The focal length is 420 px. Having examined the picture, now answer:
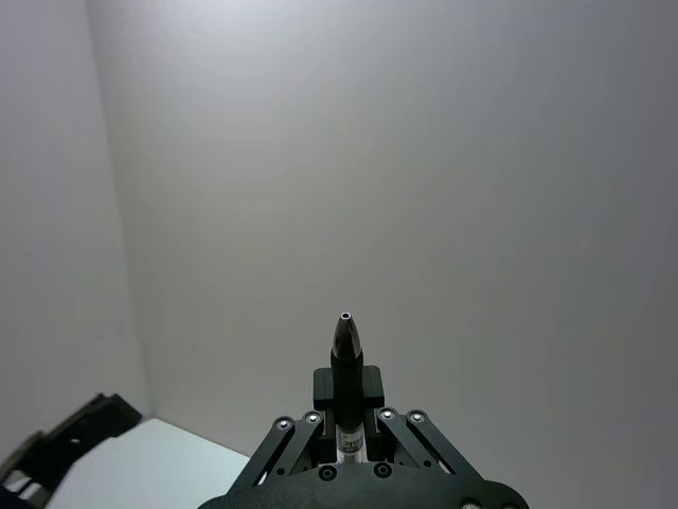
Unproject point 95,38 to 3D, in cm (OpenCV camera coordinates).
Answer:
(-46.5, -41.7, 79.7)

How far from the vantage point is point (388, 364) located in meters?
0.540

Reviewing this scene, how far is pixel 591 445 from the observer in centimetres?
40.4

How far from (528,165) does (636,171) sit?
0.087m

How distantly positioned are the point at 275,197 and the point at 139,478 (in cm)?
53.6

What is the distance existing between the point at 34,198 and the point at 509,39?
0.740m

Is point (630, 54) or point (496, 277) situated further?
point (496, 277)

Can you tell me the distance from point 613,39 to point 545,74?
0.055 m

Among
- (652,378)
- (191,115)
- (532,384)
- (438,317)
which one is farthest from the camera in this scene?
(191,115)

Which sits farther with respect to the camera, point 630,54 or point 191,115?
point 191,115

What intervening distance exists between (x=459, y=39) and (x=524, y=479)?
471 mm

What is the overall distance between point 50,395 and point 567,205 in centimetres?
85.2

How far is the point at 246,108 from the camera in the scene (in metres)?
0.603

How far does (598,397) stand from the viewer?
0.395 m

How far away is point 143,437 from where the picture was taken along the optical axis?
82.4 centimetres

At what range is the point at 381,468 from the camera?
0.095 meters

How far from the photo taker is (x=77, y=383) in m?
0.767

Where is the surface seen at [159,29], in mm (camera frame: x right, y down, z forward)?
(-293, -373, 683)

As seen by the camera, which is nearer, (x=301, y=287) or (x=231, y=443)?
(x=301, y=287)

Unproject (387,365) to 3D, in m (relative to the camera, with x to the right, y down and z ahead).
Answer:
(0.065, 0.143, 0.541)

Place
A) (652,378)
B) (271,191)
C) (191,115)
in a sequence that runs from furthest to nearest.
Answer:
(191,115) > (271,191) > (652,378)

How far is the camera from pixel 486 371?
460mm

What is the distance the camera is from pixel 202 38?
0.627 metres
